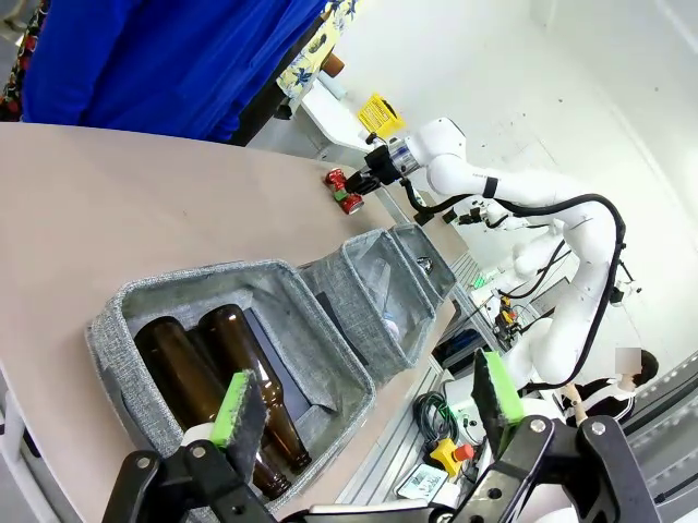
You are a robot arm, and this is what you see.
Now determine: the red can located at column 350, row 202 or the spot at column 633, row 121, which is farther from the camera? spot at column 633, row 121
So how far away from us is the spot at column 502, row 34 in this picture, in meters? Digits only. 2.871
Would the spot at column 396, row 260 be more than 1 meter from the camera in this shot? No
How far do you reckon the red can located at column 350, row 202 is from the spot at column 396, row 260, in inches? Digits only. 10.0
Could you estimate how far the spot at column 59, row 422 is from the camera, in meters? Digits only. 0.245
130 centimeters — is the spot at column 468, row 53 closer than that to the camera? No
